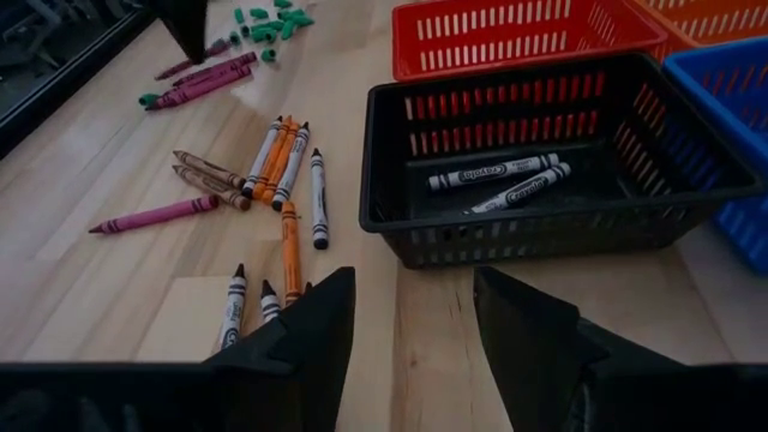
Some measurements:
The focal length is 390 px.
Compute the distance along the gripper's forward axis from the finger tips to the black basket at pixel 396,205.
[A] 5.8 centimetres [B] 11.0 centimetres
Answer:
B
